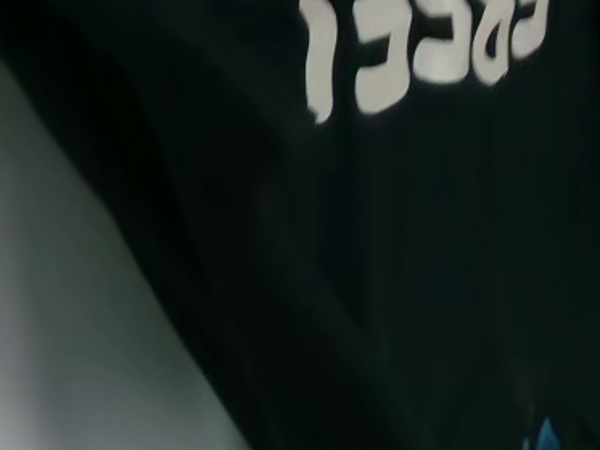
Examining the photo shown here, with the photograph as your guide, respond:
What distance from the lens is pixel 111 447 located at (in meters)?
0.197

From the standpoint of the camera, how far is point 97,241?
0.648ft

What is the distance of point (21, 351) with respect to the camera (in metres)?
0.181

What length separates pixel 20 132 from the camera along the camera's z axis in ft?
0.605

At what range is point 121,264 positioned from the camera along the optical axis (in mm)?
202

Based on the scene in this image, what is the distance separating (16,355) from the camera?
180 millimetres

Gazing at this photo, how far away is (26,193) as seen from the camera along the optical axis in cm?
18.4

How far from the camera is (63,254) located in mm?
190

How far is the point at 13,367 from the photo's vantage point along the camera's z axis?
0.589ft
